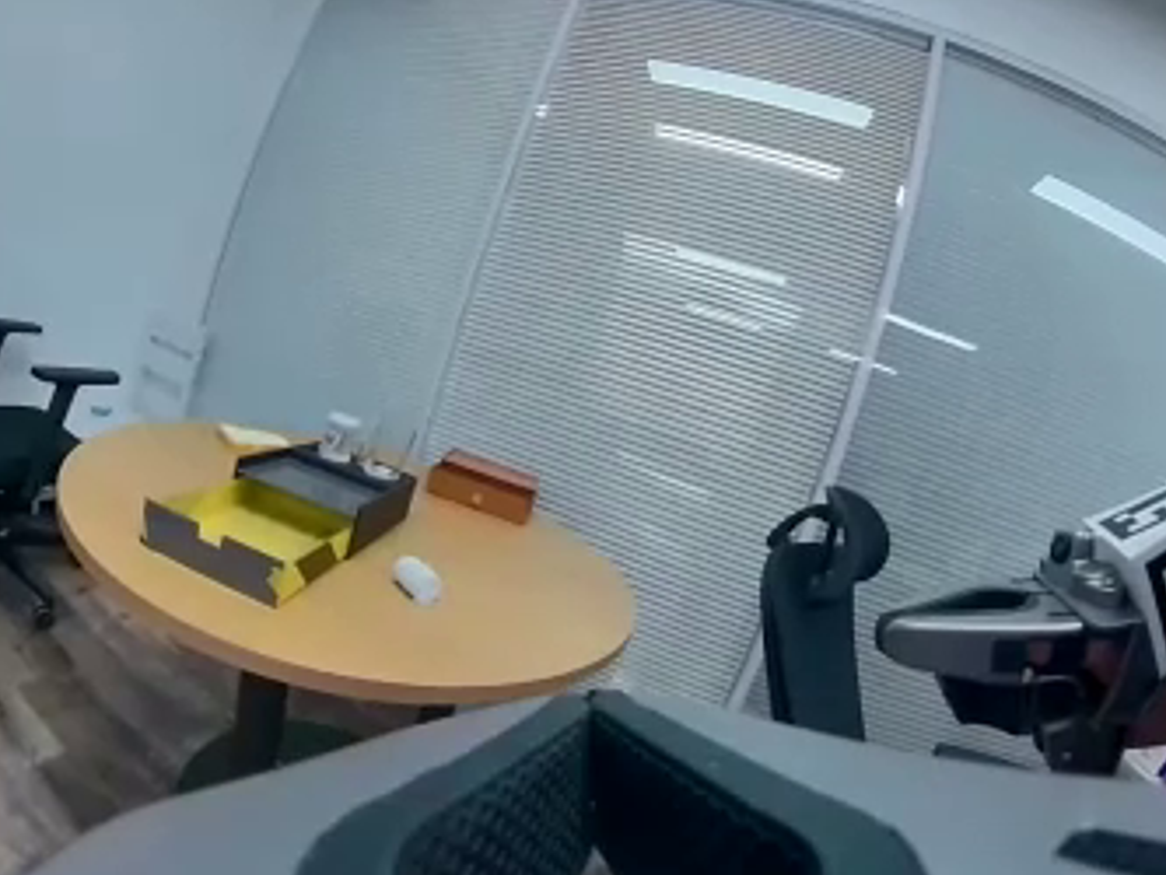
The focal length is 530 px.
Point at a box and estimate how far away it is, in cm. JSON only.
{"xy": [491, 488], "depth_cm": 114.4}
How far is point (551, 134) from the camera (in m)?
1.44
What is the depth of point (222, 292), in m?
1.77
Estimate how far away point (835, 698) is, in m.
0.75
